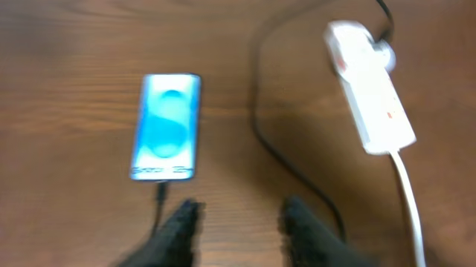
To fit around the phone seen at column 164, row 154, the fingers should spread 8.3 cm.
From where the picture was taken, the phone seen at column 164, row 154 is about 30.6 cm away.
